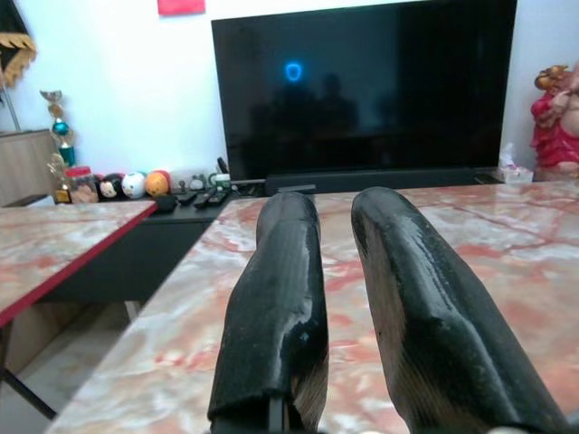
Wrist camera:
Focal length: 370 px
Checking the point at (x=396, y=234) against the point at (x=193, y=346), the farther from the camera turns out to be the point at (x=193, y=346).
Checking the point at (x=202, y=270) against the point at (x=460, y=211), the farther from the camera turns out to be the point at (x=460, y=211).
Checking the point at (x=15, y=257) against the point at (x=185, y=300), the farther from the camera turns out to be the point at (x=15, y=257).
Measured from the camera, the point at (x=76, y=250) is 690 mm away.
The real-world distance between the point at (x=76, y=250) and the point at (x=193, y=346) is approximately 430 mm.
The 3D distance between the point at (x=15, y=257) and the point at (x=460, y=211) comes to 850 mm.
